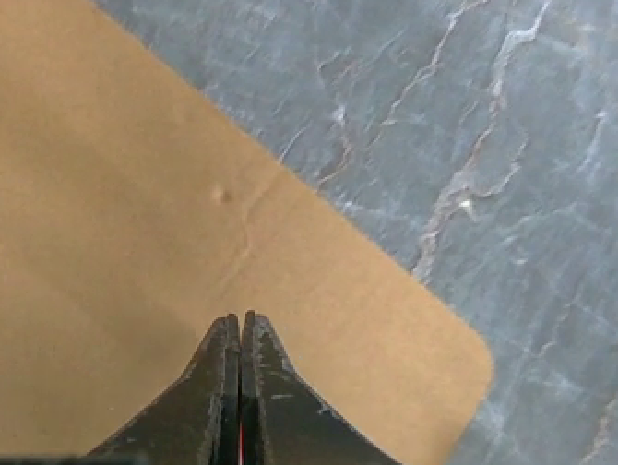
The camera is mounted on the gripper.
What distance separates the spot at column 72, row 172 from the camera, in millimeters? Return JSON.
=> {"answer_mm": 177}
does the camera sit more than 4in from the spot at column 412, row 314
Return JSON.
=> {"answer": true}
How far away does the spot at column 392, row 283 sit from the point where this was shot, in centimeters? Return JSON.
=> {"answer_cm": 20.0}
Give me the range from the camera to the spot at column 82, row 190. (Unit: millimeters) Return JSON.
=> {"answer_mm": 177}
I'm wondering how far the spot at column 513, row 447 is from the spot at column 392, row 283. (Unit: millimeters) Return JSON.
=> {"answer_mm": 56}
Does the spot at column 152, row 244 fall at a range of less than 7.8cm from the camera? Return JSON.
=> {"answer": false}
